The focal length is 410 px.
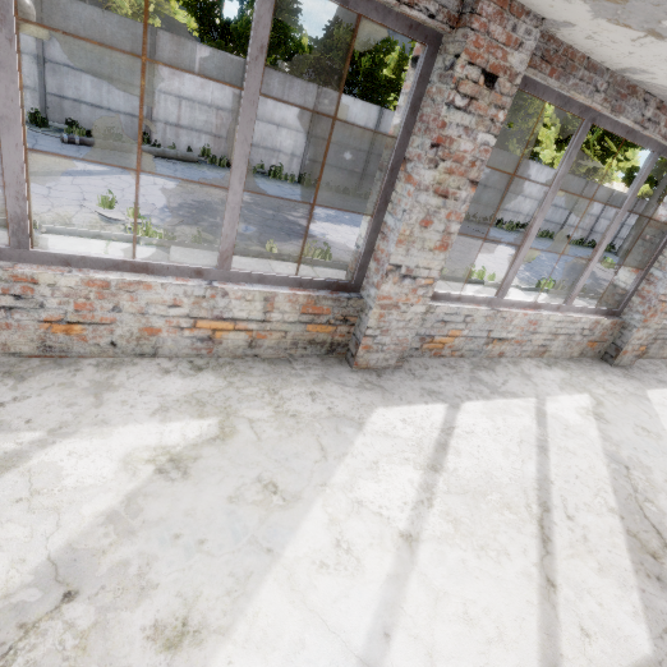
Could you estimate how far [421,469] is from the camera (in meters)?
3.18

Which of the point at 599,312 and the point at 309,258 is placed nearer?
the point at 599,312

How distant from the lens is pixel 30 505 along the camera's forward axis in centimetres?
228

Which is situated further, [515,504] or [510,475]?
[510,475]

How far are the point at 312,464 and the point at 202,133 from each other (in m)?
16.0

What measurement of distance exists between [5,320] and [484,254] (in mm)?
15168

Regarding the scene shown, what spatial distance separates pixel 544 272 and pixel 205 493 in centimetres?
1638

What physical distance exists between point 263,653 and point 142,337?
2.35 m

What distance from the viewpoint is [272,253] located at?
30.0 feet

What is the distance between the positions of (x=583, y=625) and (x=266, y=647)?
1.88 m

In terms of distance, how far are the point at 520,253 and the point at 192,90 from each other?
583 inches

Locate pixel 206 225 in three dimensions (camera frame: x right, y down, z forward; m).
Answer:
(-3.01, -2.59, 9.93)

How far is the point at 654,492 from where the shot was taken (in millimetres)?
3657

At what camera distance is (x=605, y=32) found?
2.66 meters

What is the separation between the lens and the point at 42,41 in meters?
12.9

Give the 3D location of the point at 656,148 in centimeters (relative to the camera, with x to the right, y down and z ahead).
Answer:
(363, -208, 428)

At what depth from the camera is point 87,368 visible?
10.6 feet

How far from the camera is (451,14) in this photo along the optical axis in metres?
2.77

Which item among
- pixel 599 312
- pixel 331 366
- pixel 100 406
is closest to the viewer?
pixel 100 406

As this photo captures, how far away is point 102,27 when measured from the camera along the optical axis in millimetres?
13142

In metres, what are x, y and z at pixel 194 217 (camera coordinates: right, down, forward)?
(-3.36, -2.84, 10.17)

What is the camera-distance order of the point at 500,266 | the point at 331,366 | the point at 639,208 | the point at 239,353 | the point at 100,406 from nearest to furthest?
the point at 100,406
the point at 239,353
the point at 331,366
the point at 500,266
the point at 639,208

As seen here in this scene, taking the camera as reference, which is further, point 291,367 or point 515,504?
point 291,367
